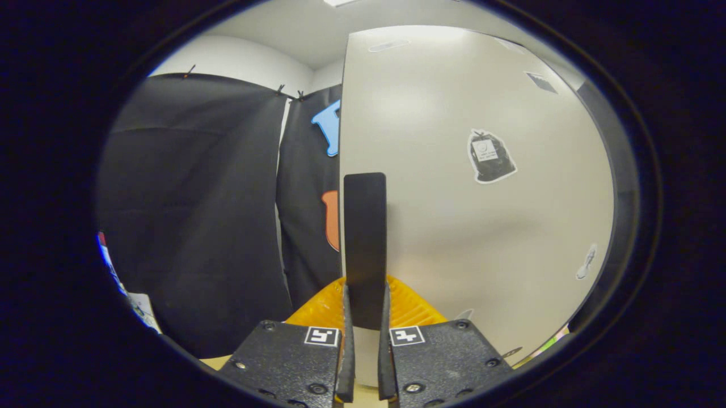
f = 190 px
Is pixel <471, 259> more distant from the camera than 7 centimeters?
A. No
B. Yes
B

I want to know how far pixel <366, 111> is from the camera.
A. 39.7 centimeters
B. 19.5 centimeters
B

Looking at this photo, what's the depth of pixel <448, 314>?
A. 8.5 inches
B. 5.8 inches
B

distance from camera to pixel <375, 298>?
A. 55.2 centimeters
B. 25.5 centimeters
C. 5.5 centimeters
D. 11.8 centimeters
D

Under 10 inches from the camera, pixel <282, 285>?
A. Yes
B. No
B

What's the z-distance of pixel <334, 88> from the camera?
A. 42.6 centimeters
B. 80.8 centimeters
B

